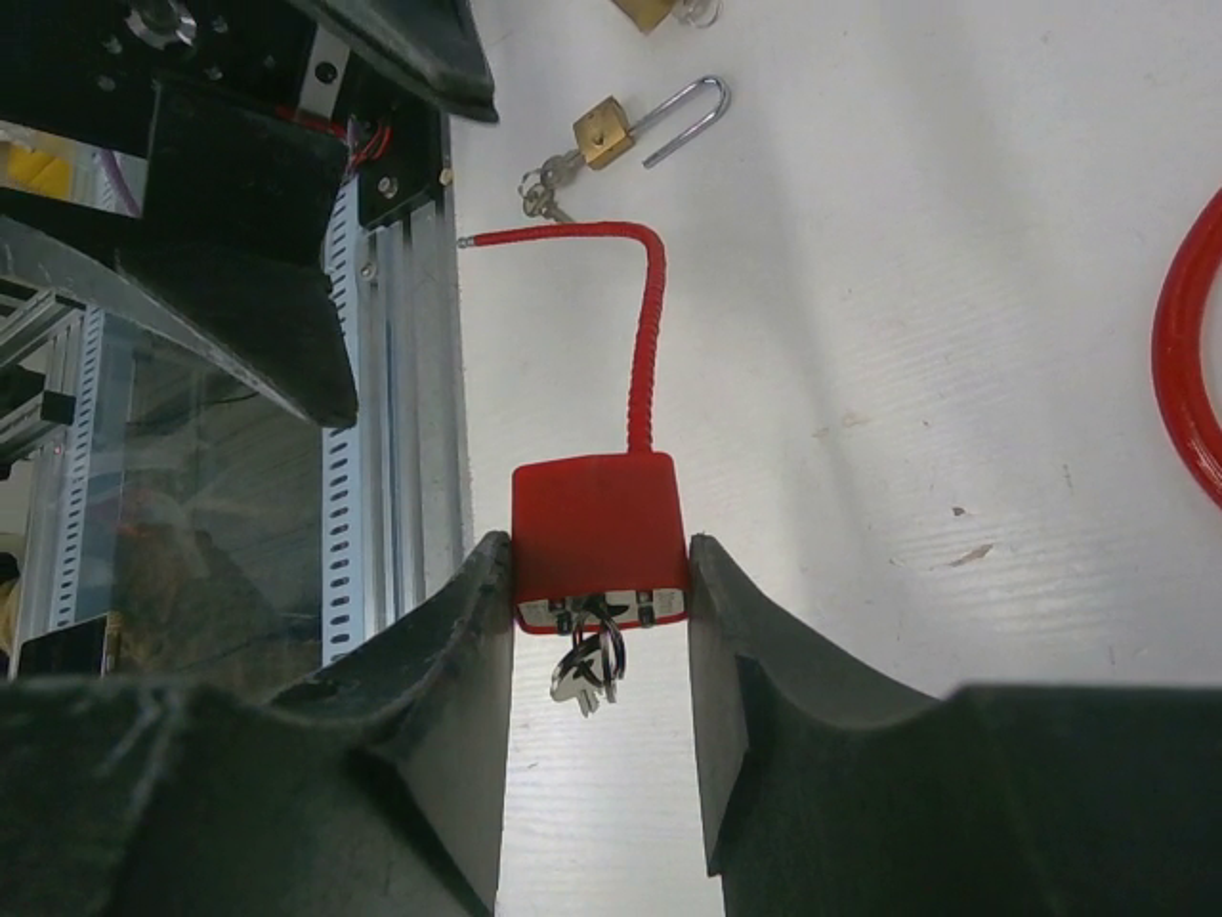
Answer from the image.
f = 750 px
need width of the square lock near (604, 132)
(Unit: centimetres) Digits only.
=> 2.9
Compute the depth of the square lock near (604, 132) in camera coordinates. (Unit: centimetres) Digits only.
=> 38.2
